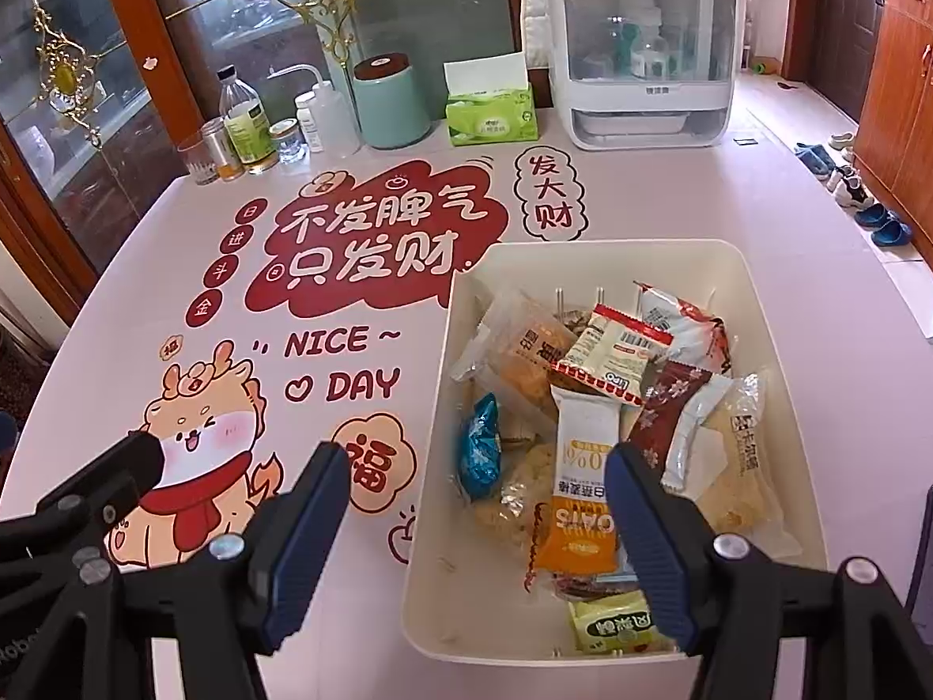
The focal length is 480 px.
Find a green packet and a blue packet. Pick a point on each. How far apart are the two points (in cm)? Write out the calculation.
Green packet: at (504, 115), depth ≈ 65.1 cm
Blue packet: at (481, 444), depth ≈ 33.1 cm
Gap in the image plane ≈ 38.4 cm
Depth gap = 65.1 - 33.1 = 32.0 cm
Straight-line distance = √(gap in the image plane² + depth gap²) = √(38.4² + 32.0²) = 50.0 cm
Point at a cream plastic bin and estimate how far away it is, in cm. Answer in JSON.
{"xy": [468, 608], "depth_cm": 29.4}
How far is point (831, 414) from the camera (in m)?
0.34
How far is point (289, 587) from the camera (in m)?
0.07
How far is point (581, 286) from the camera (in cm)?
42.2
